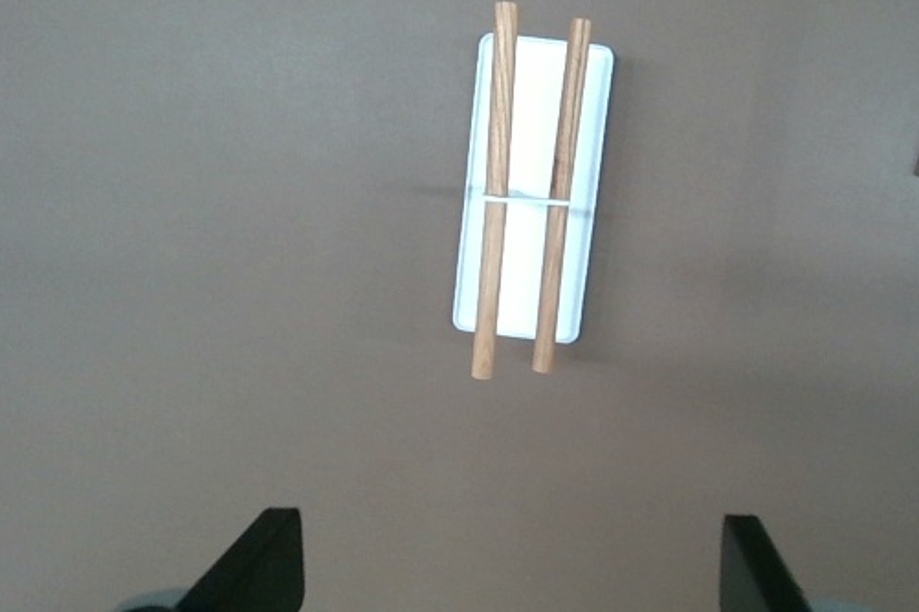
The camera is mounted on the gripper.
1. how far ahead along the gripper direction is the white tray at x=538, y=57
approximately 0.396 m
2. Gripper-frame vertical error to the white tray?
up 0.203 m
